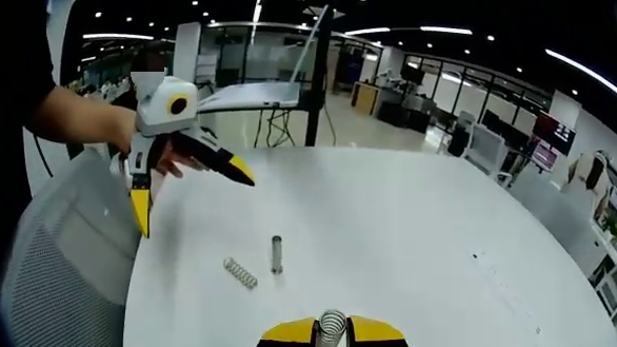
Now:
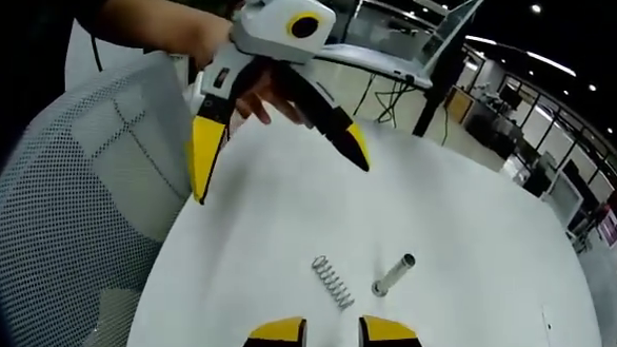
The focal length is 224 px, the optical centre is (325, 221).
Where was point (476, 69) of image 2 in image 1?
[376, 59]
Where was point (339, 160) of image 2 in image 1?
[236, 190]
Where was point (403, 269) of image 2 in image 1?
[276, 247]
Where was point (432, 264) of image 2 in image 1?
[320, 241]
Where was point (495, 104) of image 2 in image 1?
[401, 86]
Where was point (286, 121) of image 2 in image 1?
[193, 171]
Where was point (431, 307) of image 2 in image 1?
[324, 272]
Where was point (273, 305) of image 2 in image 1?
[205, 299]
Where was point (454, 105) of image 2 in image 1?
[361, 100]
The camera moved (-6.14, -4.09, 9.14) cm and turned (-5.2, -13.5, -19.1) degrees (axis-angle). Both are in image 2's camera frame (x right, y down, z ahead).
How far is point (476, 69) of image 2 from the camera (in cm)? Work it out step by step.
Match in image 1: (376, 59)
Lens distortion: too large to triangulate
Depth ~ 369.0 cm
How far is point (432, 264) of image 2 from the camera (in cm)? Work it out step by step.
Match in image 1: (320, 241)
Lens distortion: too large to triangulate
Depth ~ 24.3 cm
